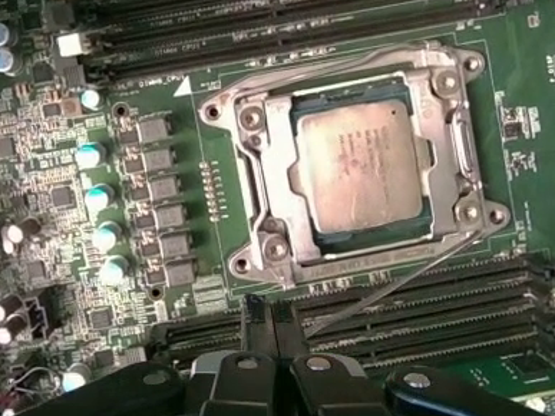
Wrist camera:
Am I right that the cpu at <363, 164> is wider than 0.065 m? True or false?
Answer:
false
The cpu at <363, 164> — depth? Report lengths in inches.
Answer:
7.8
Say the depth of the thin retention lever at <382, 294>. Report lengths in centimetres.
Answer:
20.6
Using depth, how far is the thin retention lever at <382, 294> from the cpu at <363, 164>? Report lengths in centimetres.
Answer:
4.9
